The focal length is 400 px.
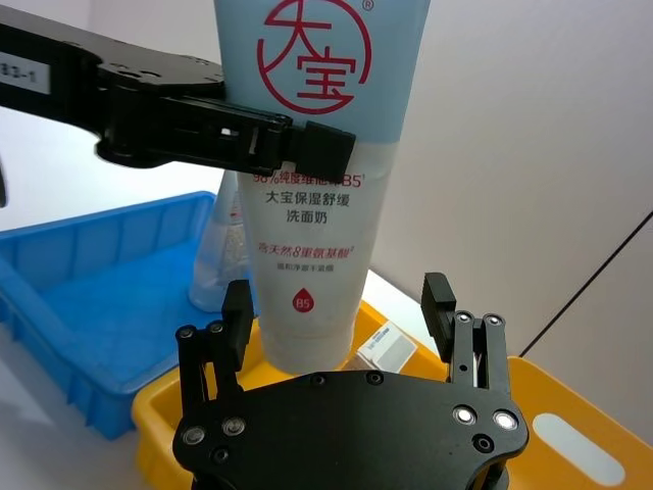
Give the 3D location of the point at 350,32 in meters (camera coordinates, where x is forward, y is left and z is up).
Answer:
(0.123, -0.007, 0.065)

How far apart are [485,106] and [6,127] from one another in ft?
2.044

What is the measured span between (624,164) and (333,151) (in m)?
0.442

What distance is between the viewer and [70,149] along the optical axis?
1.812 feet

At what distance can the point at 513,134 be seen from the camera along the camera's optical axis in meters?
0.478

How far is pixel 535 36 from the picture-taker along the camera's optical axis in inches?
17.41

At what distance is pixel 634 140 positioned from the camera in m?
0.425

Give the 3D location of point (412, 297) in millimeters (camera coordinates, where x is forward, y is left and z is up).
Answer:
(615, -129, -84)

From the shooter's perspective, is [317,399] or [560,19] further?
[560,19]

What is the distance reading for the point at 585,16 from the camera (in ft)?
1.366

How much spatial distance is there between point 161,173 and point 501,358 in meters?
0.570

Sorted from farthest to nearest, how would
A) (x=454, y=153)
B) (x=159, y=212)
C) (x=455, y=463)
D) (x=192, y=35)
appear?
(x=192, y=35)
(x=454, y=153)
(x=159, y=212)
(x=455, y=463)

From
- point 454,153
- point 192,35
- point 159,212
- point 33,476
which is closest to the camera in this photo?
point 33,476

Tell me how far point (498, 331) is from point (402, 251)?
457 millimetres

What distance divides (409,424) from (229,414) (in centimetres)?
5.0

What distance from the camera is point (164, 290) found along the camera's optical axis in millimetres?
414

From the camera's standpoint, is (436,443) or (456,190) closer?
(436,443)

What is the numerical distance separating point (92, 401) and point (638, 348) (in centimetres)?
57.1

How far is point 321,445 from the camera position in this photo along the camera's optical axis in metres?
0.103

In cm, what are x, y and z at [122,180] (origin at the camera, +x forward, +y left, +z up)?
(54.5, 28.1, 8.6)

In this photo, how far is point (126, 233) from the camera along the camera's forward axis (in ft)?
1.307

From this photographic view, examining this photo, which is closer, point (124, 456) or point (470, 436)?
point (470, 436)

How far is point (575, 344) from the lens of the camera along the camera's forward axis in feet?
1.682
